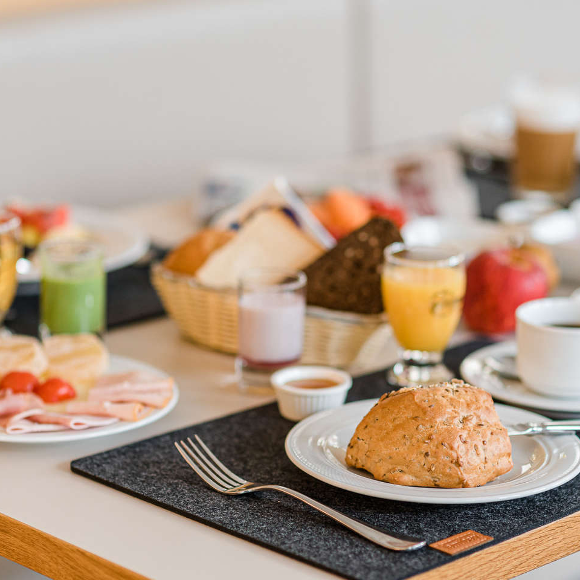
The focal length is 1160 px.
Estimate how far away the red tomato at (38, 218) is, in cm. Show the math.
Edges: (6, 209), (69, 211)
True size: about 9.6 cm
Size in pixels = sqrt((69 - 6)^2 + (211 - 209)^2) = 63 px
Distance = focal length * true size / size in pixels = 1160 * 9.6 / 63 = 176.8 cm
